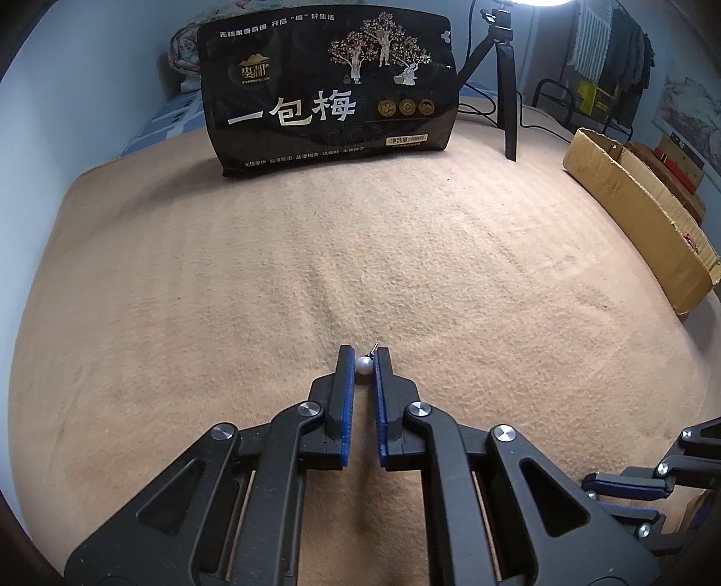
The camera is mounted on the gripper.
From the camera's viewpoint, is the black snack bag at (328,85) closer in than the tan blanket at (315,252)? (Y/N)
N

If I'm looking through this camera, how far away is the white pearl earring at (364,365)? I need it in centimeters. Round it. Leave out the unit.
12

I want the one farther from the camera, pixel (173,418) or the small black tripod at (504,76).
small black tripod at (504,76)

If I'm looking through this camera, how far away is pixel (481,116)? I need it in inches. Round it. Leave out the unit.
15

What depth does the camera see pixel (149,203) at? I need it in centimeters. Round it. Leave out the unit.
20

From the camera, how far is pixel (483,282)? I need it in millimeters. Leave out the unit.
157

